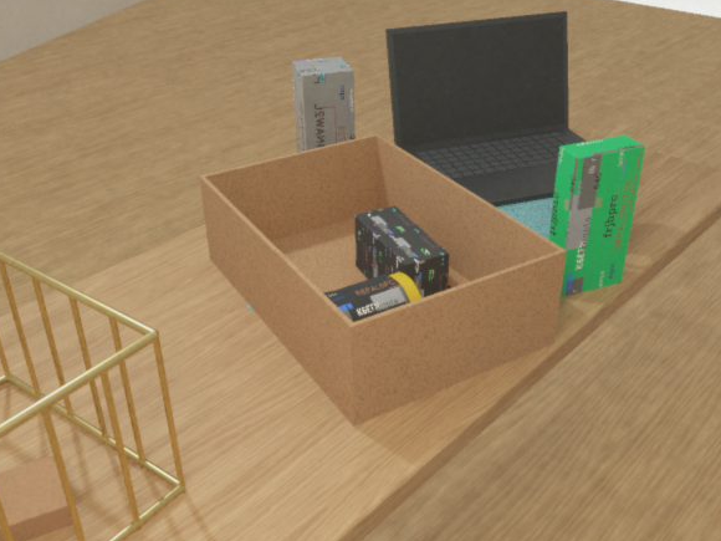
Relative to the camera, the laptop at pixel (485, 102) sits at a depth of 1.372m.
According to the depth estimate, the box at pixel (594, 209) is 0.948m from the camera.
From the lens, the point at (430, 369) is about 0.830m away.
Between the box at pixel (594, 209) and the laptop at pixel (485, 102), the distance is 0.478m.
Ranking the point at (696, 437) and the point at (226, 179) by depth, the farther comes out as the point at (696, 437).
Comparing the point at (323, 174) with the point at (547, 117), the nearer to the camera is the point at (323, 174).
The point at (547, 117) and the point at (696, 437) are 0.915m apart.
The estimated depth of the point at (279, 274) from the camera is 0.873m.
